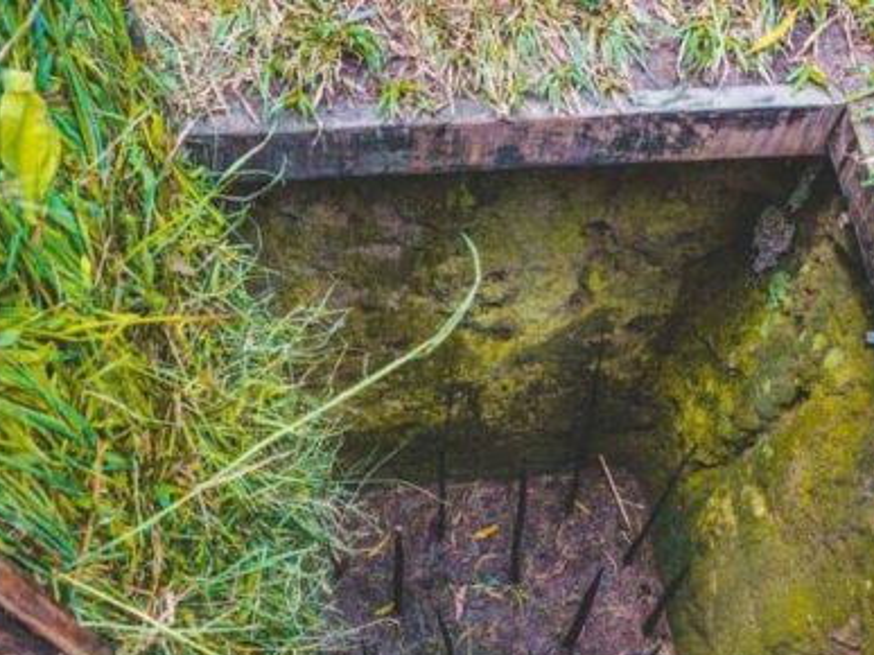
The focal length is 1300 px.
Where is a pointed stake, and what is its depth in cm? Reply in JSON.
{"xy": [583, 434], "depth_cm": 224.1}
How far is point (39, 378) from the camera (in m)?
1.197
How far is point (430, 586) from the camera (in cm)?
223.8
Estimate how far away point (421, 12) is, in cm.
170.0
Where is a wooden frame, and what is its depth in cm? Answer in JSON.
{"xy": [567, 143], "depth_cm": 168.9}
